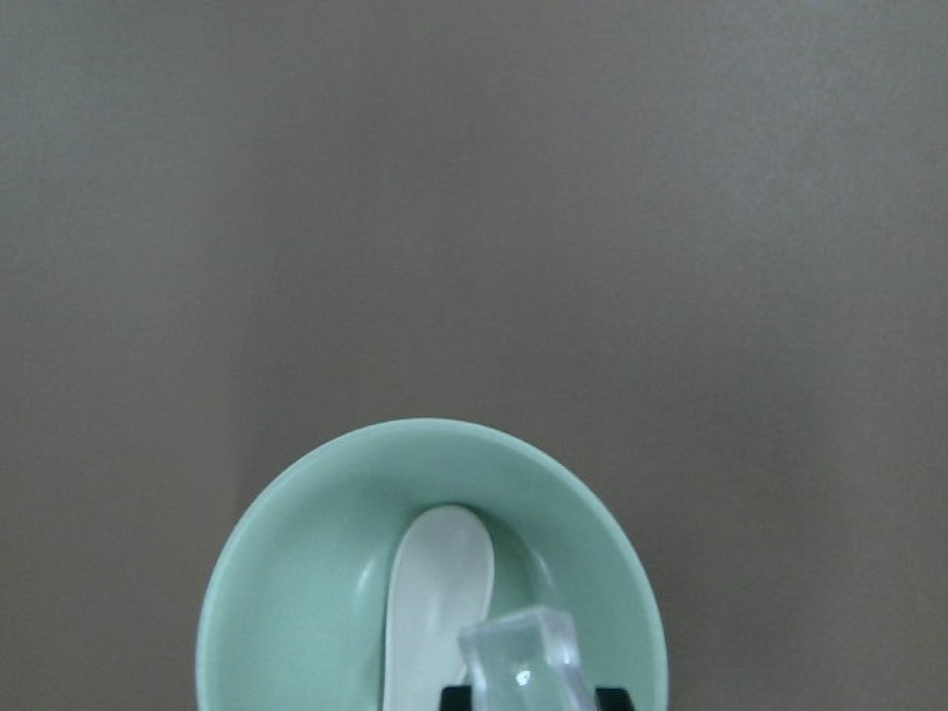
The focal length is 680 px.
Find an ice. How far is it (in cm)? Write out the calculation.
Position in the image: (526, 662)
Edges: (468, 675), (579, 656)
Size in pixels = sqrt((579 - 468)^2 + (675 - 656)^2) = 113 px
Real size: about 2.7 cm
Distance from the camera = focal length * real size / size in pixels = 680 * 2.7 / 113 = 16.2 cm
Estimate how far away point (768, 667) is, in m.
0.223
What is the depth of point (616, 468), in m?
0.244
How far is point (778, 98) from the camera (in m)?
0.259
